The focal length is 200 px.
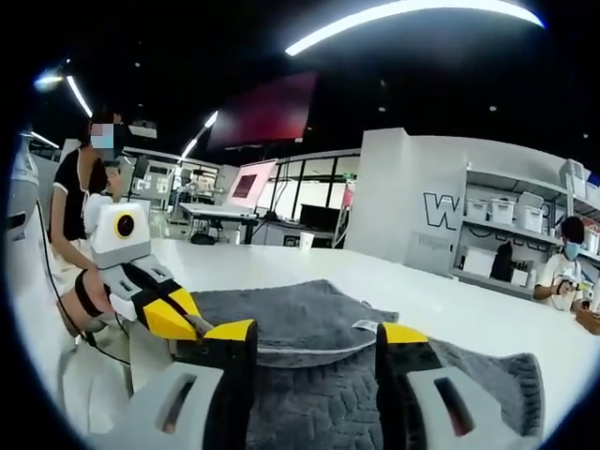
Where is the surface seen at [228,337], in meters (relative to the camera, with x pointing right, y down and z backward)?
(-0.039, 0.049, -0.078)

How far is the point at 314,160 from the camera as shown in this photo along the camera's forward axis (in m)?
4.613

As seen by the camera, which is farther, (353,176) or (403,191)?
(353,176)

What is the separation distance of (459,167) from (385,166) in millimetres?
1137

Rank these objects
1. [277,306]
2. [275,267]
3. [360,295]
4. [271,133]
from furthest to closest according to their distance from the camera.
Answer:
[271,133] → [275,267] → [360,295] → [277,306]

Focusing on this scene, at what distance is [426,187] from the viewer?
2442 millimetres

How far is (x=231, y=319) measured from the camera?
0.780ft

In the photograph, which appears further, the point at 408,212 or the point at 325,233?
the point at 325,233

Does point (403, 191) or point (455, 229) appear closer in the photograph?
point (455, 229)

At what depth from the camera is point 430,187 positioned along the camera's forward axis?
94.38 inches

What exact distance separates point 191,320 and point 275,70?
3.043 metres

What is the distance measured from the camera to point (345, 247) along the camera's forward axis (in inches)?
118.21

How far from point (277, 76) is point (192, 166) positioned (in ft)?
19.897

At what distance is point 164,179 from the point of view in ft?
15.523

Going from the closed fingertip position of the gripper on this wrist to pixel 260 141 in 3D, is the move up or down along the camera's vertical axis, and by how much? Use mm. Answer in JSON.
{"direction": "up", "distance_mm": 435}

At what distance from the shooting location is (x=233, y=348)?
0.070 meters

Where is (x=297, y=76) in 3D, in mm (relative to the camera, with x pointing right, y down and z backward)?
(-62, -689, -655)

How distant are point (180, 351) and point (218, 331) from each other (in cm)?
12.2

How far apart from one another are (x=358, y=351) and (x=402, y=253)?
106.28 inches

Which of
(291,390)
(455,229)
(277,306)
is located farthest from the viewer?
(455,229)

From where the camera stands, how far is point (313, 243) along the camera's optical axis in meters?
2.901

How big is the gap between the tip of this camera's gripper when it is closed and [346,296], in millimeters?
279

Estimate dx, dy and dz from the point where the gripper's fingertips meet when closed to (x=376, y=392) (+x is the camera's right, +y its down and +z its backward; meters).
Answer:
(0.053, 0.102, -0.015)

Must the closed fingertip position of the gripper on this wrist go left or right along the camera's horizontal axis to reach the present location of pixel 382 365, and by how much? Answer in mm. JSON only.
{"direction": "right", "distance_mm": 22}

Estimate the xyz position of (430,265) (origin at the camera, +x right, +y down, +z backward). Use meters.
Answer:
(1.187, 0.311, -1.705)

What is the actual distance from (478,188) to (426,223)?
94.3 centimetres

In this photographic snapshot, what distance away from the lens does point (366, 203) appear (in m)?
2.832
